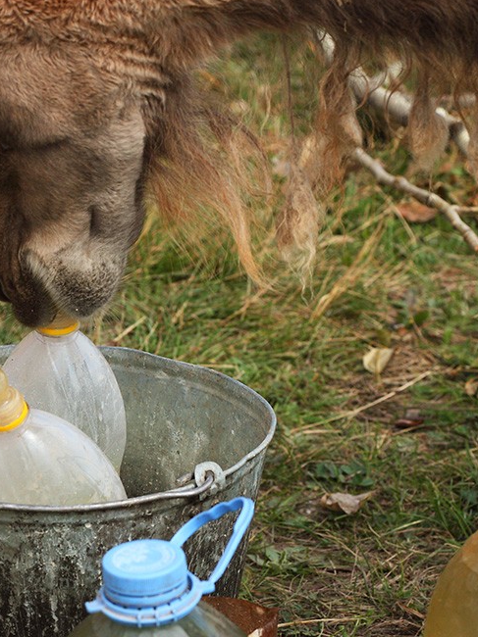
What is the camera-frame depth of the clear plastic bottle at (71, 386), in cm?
265.2
